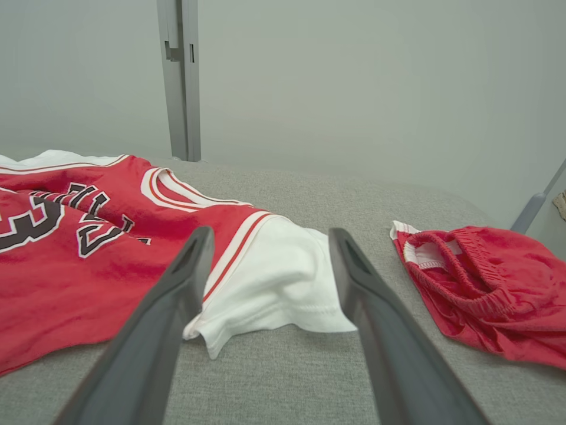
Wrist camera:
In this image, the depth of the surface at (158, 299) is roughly 7.3 cm.
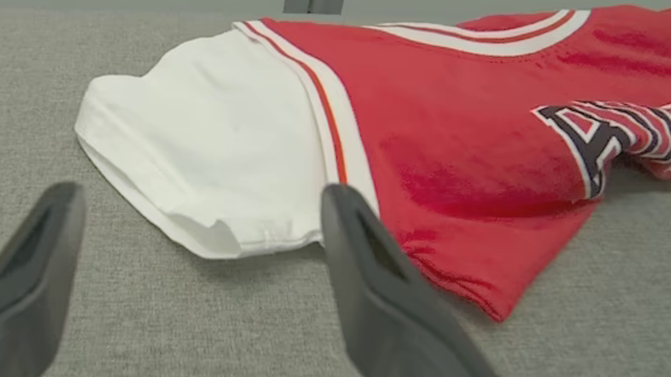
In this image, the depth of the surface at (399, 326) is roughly 8.1 cm.
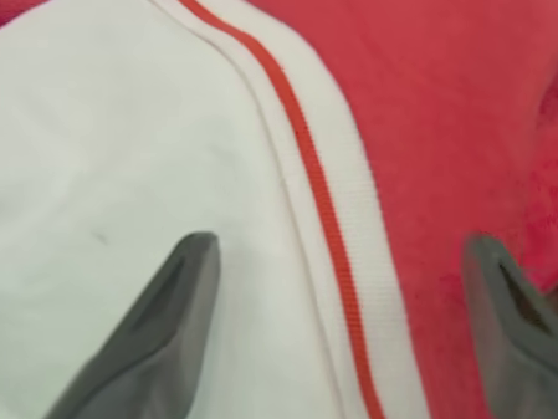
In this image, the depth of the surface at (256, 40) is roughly 13.6 cm.
